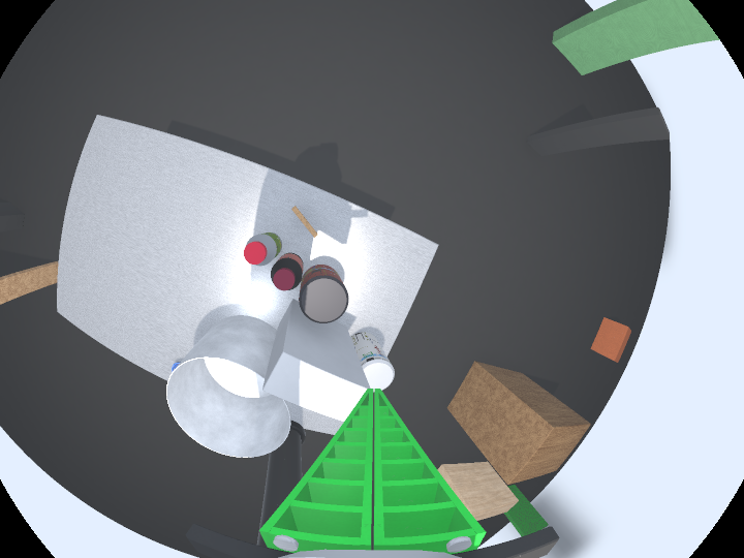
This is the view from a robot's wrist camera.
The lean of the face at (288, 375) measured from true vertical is 90°.
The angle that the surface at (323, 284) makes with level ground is 1°.
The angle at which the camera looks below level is 72°.
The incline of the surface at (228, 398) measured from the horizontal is 87°.
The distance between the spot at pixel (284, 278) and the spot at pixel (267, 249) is 4.7 cm.
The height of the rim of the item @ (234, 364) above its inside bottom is 16.9 cm.
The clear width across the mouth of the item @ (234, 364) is 19.6 cm.
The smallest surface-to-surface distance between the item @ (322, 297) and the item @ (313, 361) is 1.3 cm.
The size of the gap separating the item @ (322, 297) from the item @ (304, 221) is 5.1 cm.
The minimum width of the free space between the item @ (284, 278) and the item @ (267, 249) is 0.6 cm.
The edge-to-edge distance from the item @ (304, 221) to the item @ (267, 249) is 4.9 cm.
